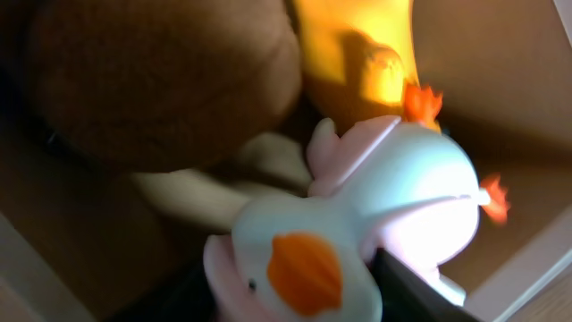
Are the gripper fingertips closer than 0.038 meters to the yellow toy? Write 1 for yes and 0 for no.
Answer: 0
